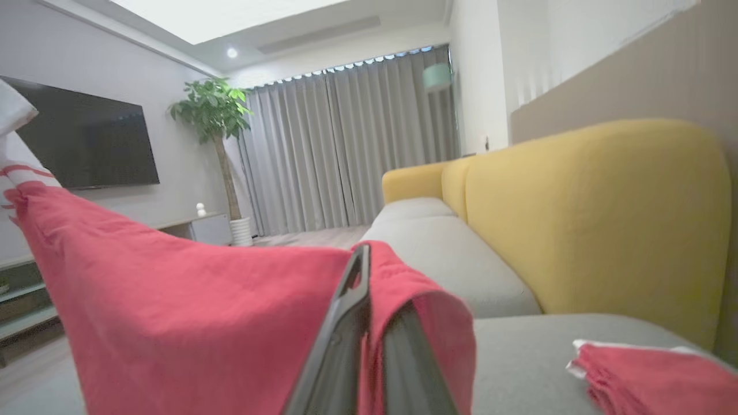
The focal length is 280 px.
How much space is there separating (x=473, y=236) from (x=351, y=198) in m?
2.853

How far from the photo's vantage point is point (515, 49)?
1.581 metres

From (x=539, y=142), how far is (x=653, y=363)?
623 mm

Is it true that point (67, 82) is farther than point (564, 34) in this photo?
Yes

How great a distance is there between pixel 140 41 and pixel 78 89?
0.890 m

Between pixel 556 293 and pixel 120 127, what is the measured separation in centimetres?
308.6

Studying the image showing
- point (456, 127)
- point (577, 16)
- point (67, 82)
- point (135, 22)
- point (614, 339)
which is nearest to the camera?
point (614, 339)

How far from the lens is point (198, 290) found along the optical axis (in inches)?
5.06

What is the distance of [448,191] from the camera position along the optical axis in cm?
219.8

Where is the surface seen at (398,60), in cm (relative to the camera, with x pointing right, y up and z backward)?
(35.1, 208.5, -344.7)

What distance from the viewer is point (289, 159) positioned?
3.867 meters

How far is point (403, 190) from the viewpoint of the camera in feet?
9.411

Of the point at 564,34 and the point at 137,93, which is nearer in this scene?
the point at 564,34

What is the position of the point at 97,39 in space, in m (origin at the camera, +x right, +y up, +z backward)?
(-2.238, 1.572, -2.190)

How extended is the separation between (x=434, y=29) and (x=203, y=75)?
284.0 cm

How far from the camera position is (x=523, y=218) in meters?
0.727

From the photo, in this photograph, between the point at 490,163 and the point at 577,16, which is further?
the point at 577,16

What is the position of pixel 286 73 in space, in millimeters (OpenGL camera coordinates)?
(-1064, 2021, -3622)

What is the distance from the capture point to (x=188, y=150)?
3.047 meters

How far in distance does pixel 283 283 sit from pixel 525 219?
0.736 m

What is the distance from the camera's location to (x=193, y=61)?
3.228 m

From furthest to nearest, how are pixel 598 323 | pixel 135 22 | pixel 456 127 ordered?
pixel 456 127, pixel 135 22, pixel 598 323

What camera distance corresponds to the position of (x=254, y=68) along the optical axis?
3.669 m
